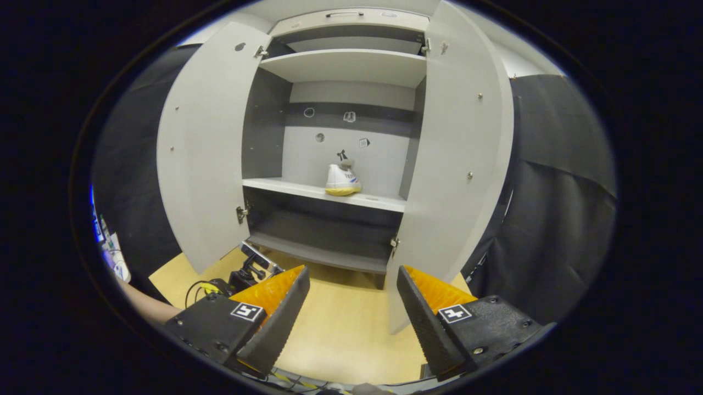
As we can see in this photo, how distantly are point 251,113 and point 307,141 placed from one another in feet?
0.906

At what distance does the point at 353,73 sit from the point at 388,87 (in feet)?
0.486

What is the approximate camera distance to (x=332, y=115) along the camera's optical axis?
1.918ft

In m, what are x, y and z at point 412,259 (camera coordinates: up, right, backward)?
(-0.115, 0.104, -0.284)

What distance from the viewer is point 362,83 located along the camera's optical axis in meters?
0.519

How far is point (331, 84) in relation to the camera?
53.5 centimetres

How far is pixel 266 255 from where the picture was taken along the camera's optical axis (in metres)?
0.595

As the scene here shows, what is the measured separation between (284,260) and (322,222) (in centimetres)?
22.7

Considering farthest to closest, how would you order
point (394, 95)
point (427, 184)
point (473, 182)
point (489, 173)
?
point (394, 95) → point (427, 184) → point (473, 182) → point (489, 173)

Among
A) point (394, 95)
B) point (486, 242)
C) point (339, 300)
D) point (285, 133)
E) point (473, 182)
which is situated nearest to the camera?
point (473, 182)

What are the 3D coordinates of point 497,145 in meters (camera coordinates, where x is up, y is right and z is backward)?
(0.054, 0.122, -0.103)

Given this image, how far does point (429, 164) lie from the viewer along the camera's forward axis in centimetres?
27.2

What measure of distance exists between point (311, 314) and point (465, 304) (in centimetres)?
46.3

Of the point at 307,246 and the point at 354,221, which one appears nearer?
the point at 307,246

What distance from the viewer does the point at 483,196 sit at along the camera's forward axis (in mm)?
126

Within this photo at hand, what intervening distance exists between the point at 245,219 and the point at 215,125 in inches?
13.17

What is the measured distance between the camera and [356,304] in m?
0.438

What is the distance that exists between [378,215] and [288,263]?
0.410 metres

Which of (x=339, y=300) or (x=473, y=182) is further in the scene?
(x=339, y=300)

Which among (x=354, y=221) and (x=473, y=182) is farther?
(x=354, y=221)

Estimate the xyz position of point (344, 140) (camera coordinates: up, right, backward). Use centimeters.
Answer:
(26.2, -3.5, -61.6)

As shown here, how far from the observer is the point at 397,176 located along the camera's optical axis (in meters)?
0.640

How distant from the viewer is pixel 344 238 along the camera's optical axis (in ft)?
1.928
